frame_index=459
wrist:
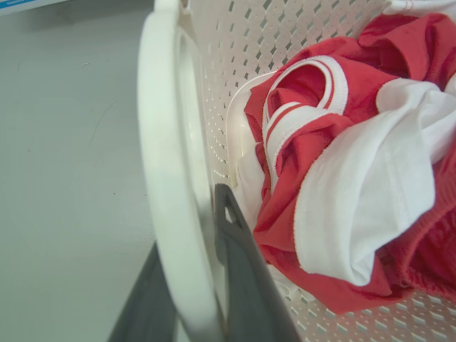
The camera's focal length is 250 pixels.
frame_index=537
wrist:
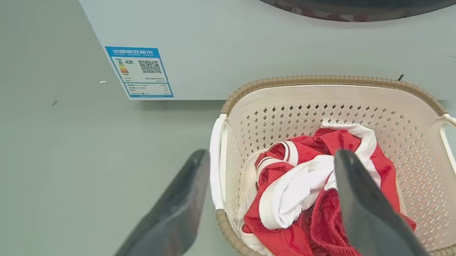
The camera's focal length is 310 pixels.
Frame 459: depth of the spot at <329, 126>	129 mm.
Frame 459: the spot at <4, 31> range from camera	221 mm.
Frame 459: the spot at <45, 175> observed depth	212 mm.
